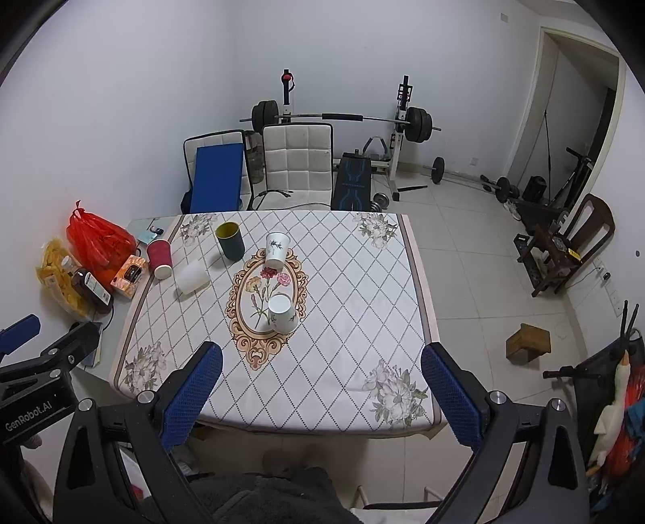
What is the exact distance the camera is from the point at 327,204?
1351 millimetres

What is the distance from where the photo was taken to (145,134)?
0.867 metres

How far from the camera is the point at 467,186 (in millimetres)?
2385

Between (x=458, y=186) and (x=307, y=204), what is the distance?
6.572ft

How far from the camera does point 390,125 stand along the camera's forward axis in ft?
6.367

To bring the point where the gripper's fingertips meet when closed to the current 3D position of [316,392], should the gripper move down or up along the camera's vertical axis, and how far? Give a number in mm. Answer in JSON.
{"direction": "down", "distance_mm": 228}

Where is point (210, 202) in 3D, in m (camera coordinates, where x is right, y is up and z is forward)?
(-0.561, 0.359, 1.130)

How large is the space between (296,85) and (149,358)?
2.146 meters

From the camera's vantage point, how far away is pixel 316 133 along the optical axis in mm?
1068

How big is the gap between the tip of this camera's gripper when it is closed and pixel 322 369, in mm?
448

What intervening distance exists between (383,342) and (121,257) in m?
0.962

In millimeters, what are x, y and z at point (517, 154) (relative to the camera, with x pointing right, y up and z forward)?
(2232, 1349, 1905)

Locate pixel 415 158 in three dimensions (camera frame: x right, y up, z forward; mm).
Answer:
(969, 1191, 2243)

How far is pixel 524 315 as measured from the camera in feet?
4.602

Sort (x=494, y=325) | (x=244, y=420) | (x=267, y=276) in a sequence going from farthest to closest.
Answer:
(x=494, y=325), (x=267, y=276), (x=244, y=420)

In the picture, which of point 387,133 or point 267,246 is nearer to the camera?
point 267,246

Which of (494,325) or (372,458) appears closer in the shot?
(372,458)

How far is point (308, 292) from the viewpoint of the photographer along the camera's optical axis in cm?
66.6

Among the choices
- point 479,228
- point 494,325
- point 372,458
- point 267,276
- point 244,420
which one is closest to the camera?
point 244,420

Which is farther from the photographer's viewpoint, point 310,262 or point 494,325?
point 494,325

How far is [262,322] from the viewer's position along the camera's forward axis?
1.996ft

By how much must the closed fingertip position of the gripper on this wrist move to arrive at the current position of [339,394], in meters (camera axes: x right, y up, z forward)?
(0.039, -0.231, 0.374)

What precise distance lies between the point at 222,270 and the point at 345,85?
1.900m

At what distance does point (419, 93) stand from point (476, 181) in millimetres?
1297

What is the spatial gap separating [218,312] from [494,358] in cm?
156.7

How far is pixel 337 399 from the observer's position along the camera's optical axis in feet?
1.626

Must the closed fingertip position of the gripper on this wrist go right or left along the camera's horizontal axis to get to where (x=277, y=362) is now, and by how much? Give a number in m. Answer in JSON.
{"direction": "left", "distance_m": 0.103}
